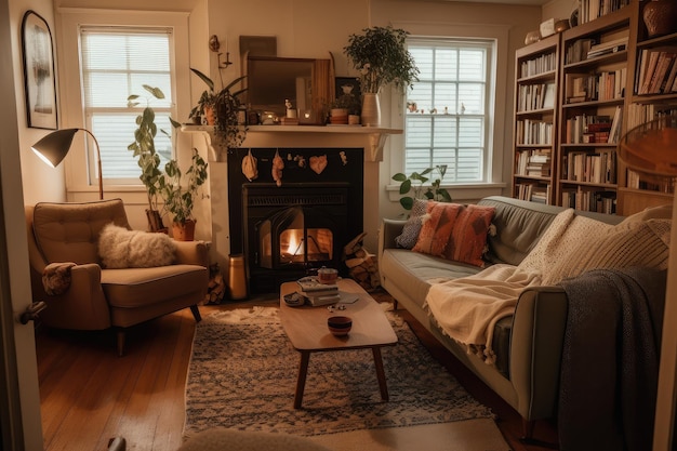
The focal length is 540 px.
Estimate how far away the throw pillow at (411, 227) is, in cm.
394.9
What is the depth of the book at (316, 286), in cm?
291.4
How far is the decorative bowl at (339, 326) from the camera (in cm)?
239.6
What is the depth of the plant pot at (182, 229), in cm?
438.3
